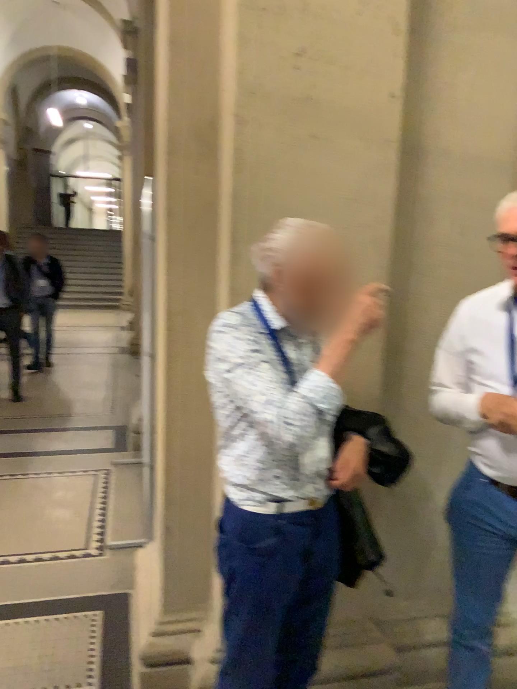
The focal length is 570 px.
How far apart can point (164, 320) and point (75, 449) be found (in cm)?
286

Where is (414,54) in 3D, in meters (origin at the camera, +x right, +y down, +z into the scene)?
(0.51, -0.95, 1.88)

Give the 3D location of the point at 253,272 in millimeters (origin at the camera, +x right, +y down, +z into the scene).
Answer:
(-20, -214, 1730)

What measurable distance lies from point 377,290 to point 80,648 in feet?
6.26

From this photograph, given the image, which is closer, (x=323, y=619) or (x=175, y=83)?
(x=323, y=619)

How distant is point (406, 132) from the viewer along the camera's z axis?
1919 mm

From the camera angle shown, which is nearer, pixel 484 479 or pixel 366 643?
pixel 484 479

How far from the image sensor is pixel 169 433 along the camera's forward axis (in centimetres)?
204

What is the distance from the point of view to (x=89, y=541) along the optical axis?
122 inches

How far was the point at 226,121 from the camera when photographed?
1.69 m

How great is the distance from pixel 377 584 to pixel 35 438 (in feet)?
11.2

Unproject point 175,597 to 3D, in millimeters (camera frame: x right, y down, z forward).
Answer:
(-306, 924, 2072)

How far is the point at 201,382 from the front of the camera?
1.93 metres

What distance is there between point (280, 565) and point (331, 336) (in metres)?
0.58

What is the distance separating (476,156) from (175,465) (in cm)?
151

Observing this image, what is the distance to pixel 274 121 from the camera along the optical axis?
1.70 m

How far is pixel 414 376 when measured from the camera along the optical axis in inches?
81.2

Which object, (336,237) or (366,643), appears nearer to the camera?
(336,237)

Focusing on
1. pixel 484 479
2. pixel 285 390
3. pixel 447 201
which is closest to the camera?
pixel 285 390

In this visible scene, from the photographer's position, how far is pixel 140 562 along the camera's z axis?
2.46 metres

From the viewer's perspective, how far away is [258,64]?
167cm

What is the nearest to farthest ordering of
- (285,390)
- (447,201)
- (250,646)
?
1. (285,390)
2. (250,646)
3. (447,201)

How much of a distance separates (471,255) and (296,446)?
1.13m
